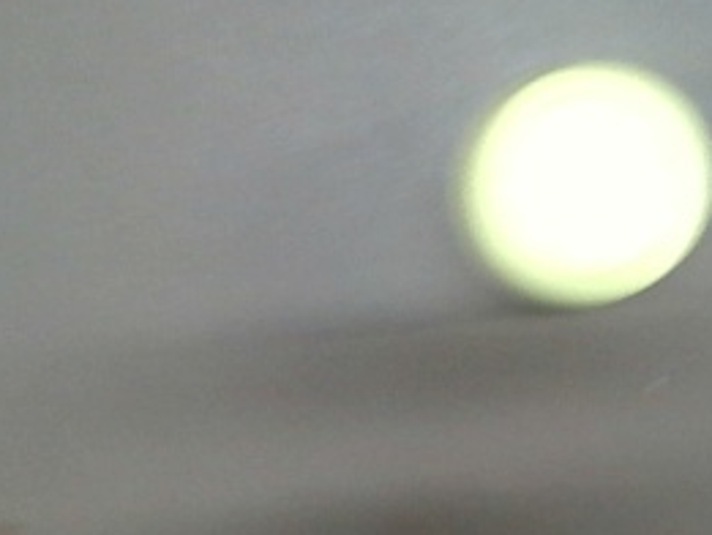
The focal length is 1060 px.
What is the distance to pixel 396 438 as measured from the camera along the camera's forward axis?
1.124 ft

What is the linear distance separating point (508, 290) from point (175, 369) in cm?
11.2

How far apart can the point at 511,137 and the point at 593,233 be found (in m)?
0.030

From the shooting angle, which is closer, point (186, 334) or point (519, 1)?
point (519, 1)

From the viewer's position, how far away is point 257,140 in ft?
1.128

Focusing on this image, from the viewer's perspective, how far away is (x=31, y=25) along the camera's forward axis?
13.87 inches

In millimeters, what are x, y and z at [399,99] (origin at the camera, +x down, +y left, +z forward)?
(-53, -14, 336)

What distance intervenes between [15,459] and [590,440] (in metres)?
0.193

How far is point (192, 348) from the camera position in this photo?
0.351 meters

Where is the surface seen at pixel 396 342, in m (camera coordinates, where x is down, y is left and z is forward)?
(0.024, -0.014, 0.341)

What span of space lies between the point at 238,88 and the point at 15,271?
97mm

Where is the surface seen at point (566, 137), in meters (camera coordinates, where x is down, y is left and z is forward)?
(-0.031, -0.050, 0.248)

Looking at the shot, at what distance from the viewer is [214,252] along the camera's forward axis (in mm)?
348

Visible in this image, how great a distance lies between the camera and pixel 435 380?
1.114 ft

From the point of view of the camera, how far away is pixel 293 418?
0.348 meters

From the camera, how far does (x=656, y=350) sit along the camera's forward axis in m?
0.328

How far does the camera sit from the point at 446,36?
1.091 feet

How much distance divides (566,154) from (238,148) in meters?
0.130

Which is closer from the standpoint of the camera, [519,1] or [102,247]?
[519,1]

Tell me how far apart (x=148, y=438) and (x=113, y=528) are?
1.34 inches
